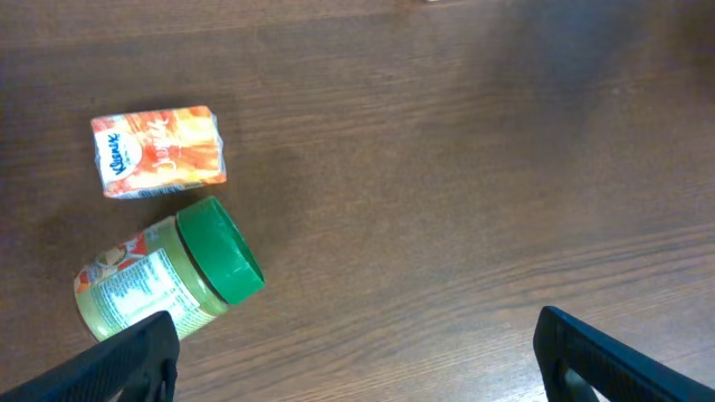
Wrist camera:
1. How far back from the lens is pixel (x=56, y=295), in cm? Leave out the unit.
23.7
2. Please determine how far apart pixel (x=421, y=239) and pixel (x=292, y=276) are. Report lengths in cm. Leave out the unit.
10.3
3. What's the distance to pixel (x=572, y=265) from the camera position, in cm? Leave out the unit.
30.3
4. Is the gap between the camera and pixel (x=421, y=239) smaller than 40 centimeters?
Yes
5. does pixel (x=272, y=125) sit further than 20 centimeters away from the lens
Yes
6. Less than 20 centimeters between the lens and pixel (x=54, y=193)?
No
